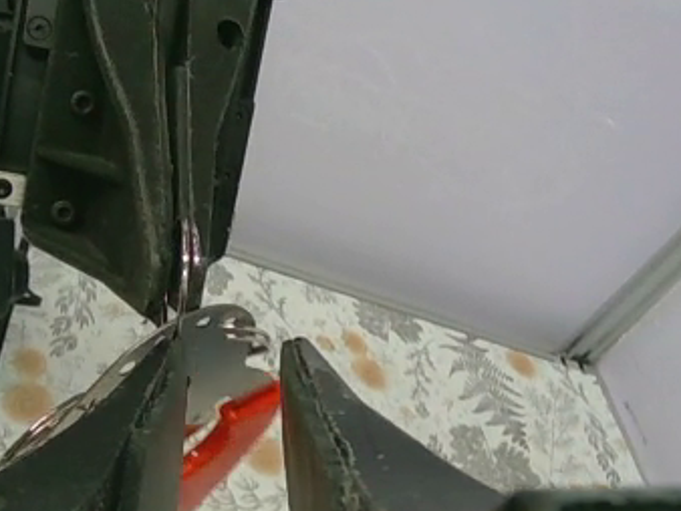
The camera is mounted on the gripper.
Question: Guess how far the surface at <405, 178> is from the lens.
Answer: 883 mm

Question: Is the surface at <293, 53> nearer the camera than the surface at <250, 381>, or is it the reverse?
Answer: the surface at <250, 381>

Question: Please tell me the depth of the surface at <53, 268> as seen from the camera.
Answer: 696 mm

Question: Figure out whether the surface at <547, 85> or the surface at <39, 320> is nearer the camera.
Answer: the surface at <39, 320>

Question: What's the depth of the surface at <270, 206> in this frame?
Answer: 885 mm

